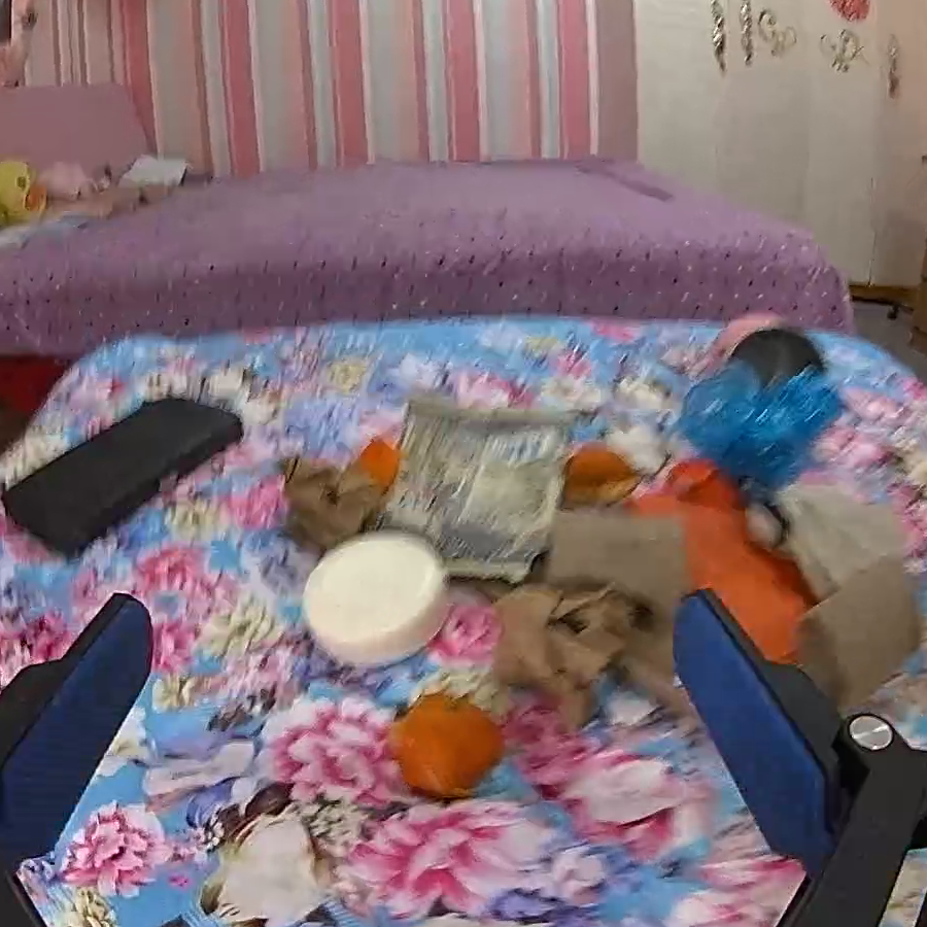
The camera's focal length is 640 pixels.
Question: If arms enter from the left and right edges of the photo and the nearer arm always does the grasp, should the right arm take the orange cloth at x=760, y=586?
[A] no [B] yes
Answer: B

Question: Is the strip of image to the left of the black case at x=97, y=484 wider than the strip to its right?
[A] yes [B] no
Answer: B

